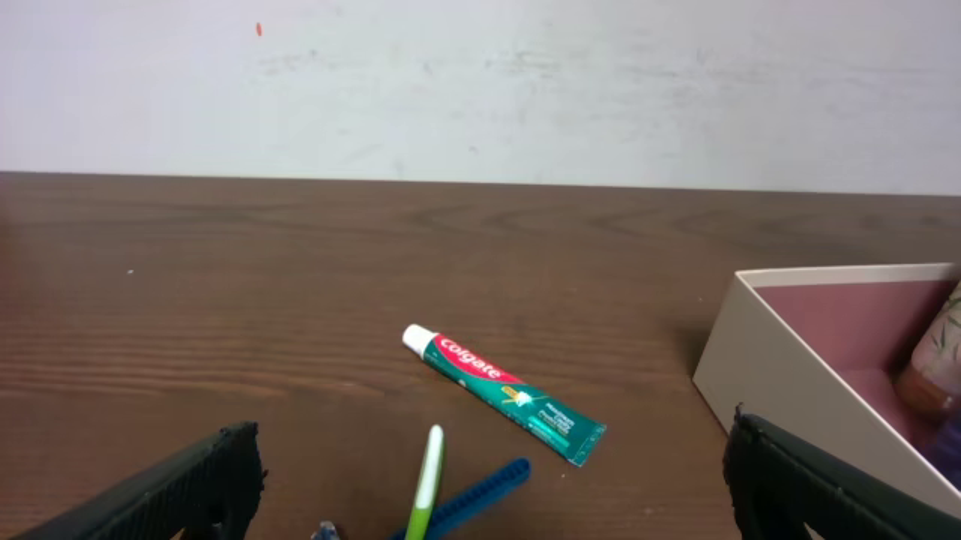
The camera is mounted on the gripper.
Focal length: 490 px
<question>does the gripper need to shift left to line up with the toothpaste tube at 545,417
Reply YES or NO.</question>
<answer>NO</answer>
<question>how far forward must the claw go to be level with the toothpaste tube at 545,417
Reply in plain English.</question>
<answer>Moving straight along its axis, the tool tip reaches the level of the toothpaste tube at 545,417 after 0.151 meters.</answer>
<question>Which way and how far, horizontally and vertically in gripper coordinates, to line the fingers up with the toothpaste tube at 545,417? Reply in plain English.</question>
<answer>To center the toothpaste tube at 545,417 on the tool axis, the gripper moves 0.037 meters to the right and 0.133 meters down.</answer>
